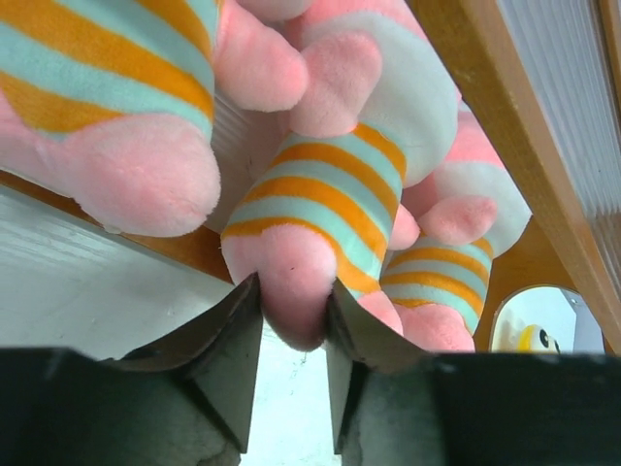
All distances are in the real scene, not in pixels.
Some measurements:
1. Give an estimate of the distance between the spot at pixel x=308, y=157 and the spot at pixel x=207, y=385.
Best guess: 4.0 inches.
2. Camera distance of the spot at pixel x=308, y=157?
I'd say 5.9 inches.
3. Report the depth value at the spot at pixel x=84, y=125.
3.6 inches or so.
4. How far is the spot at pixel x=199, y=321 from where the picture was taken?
3.7 inches, roughly.
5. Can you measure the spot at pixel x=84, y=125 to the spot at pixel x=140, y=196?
About 1.0 inches, straight-line.
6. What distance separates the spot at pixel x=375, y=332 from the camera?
Approximately 3.4 inches.
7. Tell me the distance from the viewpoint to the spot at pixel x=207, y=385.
The spot at pixel x=207, y=385 sits about 2.7 inches away.
